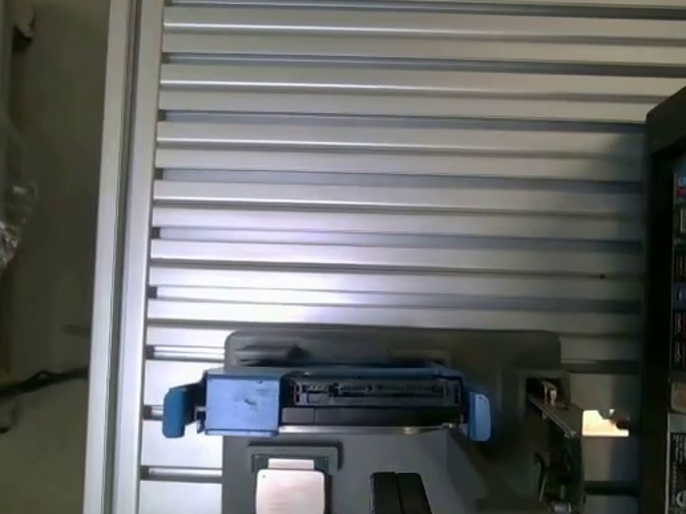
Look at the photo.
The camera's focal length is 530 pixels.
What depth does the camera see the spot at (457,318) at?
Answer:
In this image, the depth of the spot at (457,318) is roughly 33.2 cm.
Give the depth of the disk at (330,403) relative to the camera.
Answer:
Along the camera's viewing axis, the disk at (330,403) is 18.5 cm out.
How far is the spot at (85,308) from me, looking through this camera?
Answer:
The camera sees the spot at (85,308) at a depth of 119.8 cm.
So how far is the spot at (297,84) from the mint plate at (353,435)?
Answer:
I can't tell, because I don't see any mint plate.
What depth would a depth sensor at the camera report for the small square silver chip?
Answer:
From the lens, the small square silver chip is about 30.9 cm away.
